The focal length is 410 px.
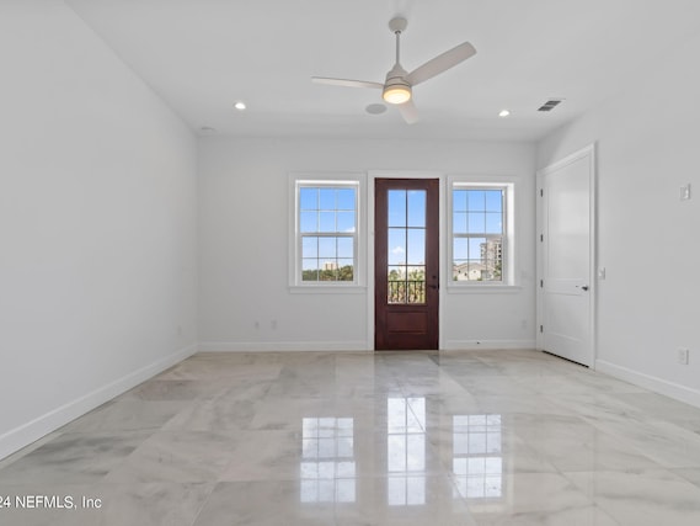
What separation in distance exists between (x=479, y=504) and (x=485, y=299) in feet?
13.6

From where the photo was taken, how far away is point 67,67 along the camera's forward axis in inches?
115

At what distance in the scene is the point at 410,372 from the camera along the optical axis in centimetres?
435

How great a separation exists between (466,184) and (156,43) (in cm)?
408

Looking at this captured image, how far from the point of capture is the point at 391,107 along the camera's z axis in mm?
4588

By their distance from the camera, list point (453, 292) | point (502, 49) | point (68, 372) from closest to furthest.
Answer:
point (68, 372), point (502, 49), point (453, 292)

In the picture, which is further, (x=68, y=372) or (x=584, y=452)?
(x=68, y=372)

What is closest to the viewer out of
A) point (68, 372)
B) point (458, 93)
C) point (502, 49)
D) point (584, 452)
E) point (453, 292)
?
point (584, 452)

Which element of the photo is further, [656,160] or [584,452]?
[656,160]

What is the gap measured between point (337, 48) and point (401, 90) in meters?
0.80

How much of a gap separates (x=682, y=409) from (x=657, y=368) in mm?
528

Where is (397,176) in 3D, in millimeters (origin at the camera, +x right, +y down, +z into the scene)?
(672, -1198, 5689)

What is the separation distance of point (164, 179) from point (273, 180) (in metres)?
1.48

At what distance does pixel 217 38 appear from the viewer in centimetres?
329

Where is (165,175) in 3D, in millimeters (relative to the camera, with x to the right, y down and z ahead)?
(-2036, -965, 4576)

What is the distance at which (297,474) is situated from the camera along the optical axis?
2.10 metres

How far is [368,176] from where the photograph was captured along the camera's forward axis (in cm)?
566

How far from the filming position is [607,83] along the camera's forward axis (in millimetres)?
3958

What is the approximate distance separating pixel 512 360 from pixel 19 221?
15.9ft

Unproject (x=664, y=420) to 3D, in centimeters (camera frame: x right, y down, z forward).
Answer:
(223, 111, 284)

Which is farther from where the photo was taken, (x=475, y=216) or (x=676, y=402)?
(x=475, y=216)

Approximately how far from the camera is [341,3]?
112 inches

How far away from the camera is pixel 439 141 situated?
571cm
